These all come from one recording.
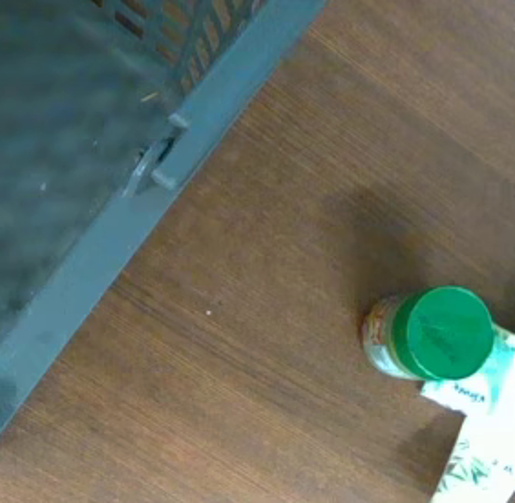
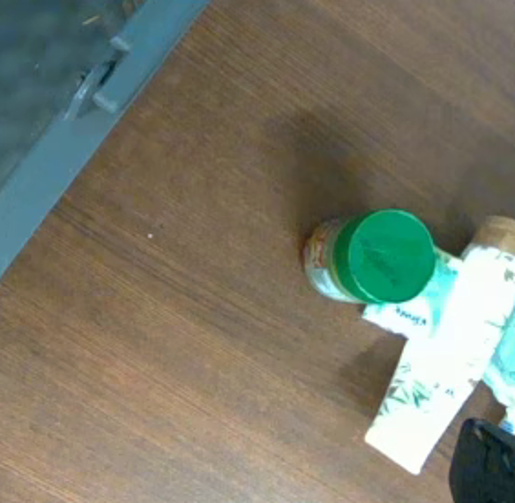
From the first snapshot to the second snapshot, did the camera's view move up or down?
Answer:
down
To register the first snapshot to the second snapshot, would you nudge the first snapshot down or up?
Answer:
up
